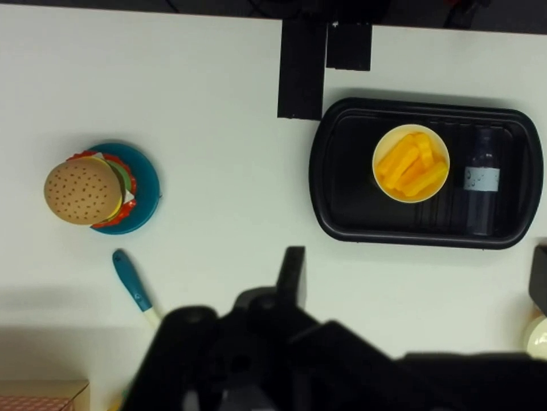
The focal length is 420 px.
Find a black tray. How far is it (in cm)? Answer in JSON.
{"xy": [334, 228], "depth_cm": 45.6}
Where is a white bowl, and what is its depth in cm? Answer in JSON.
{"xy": [436, 142], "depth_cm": 44.6}
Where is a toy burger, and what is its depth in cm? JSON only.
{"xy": [86, 191], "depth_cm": 40.5}
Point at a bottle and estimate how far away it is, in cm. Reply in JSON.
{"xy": [482, 200], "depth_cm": 47.7}
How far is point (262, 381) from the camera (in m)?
0.115
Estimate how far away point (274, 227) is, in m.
0.478
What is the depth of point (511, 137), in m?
0.465
